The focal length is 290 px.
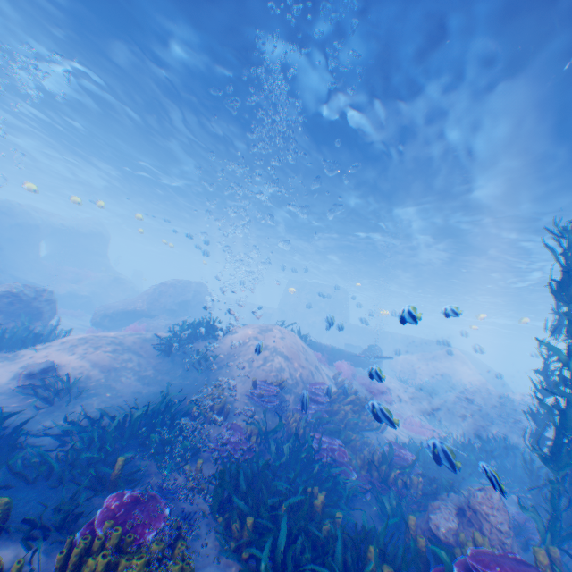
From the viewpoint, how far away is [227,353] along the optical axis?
11414 mm

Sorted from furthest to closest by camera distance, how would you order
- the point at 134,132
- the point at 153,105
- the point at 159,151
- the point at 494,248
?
the point at 494,248 → the point at 159,151 → the point at 134,132 → the point at 153,105

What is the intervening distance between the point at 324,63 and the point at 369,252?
771 inches

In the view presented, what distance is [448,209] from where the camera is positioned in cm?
1662

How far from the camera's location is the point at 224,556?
465cm

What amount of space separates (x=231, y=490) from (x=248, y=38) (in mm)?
12716

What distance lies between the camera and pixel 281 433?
916 cm

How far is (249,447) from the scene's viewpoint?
7.74 meters

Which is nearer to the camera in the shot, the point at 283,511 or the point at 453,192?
the point at 283,511

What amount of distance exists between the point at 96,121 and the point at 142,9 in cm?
988

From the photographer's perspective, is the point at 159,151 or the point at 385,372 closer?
the point at 159,151

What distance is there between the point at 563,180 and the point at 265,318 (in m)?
33.5

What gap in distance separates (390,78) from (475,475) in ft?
46.7

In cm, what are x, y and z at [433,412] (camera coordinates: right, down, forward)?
(990, 852, 1927)

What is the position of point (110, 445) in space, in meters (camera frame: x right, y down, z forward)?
(-3.93, 3.57, 6.39)

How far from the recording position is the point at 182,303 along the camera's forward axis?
23.8 m

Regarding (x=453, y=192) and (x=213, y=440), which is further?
(x=453, y=192)

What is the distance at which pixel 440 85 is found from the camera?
30.9 ft

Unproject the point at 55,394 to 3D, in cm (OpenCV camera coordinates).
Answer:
(-610, 288, 758)

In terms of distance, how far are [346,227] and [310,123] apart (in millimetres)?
11319

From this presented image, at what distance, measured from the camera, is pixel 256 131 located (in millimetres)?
14172

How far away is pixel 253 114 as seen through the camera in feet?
42.8

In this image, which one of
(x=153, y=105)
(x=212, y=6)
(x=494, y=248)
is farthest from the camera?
(x=494, y=248)
